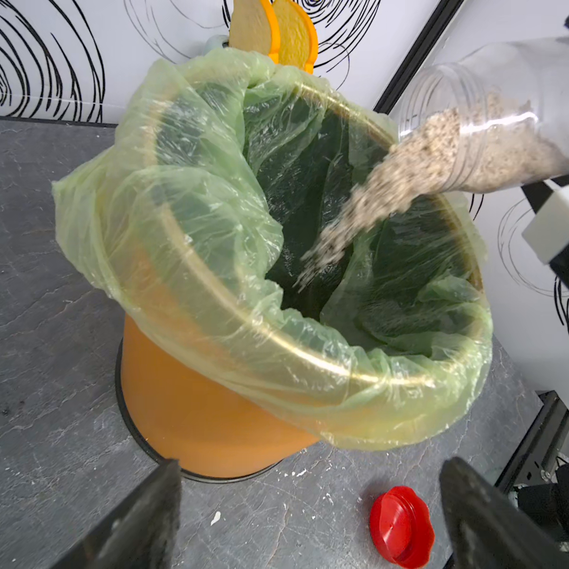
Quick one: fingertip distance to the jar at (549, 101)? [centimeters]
19.4
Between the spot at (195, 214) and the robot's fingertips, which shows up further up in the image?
the spot at (195, 214)
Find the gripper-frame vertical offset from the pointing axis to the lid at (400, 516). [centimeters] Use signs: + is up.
-31.1
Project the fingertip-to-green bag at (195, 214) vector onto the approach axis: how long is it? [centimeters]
5.6
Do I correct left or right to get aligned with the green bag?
left
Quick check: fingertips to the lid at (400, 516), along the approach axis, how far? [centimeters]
16.1
